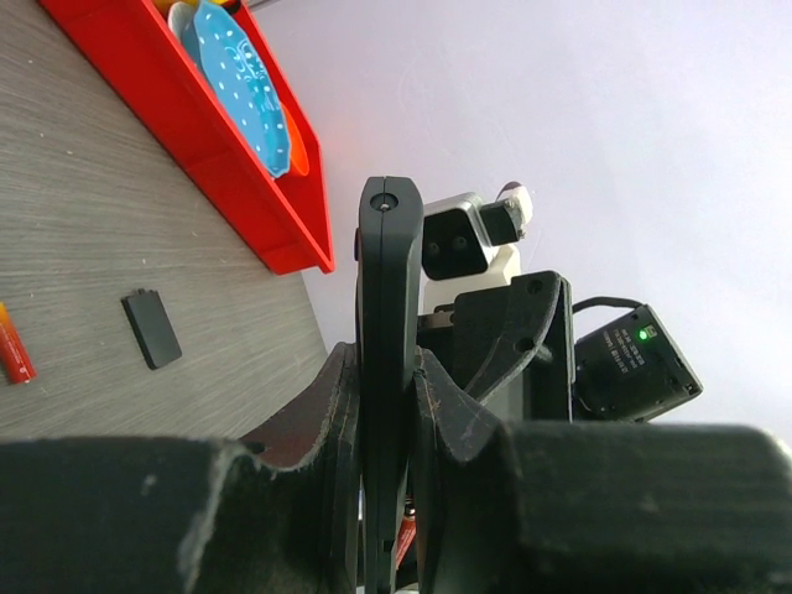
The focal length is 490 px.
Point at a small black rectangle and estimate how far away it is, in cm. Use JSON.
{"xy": [144, 308], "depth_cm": 35.9}
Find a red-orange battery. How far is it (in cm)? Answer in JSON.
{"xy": [15, 358], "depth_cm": 24.4}
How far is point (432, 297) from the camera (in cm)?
29.1
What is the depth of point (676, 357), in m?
0.253
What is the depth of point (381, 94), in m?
0.770
